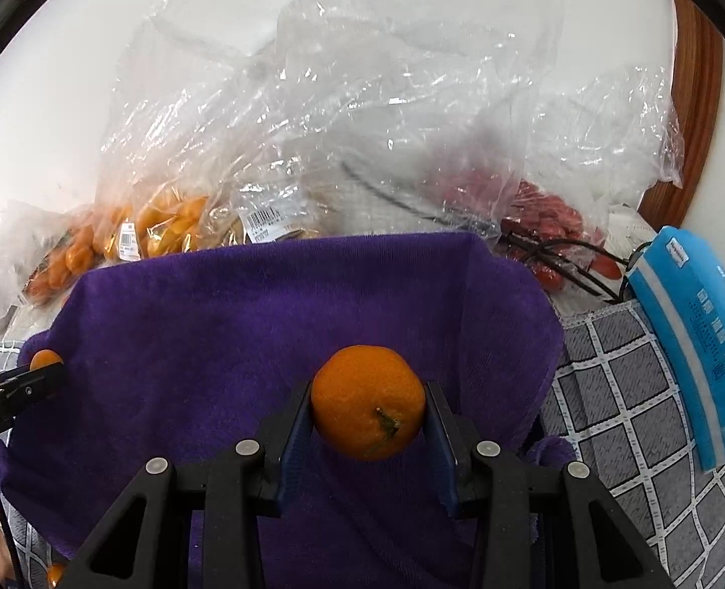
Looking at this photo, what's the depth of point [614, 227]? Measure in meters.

0.231m

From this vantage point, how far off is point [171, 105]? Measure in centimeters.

19.2cm

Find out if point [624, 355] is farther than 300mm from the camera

no

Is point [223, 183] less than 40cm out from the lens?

yes

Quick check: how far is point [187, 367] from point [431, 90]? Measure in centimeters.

20.6cm

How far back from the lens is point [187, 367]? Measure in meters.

0.164m

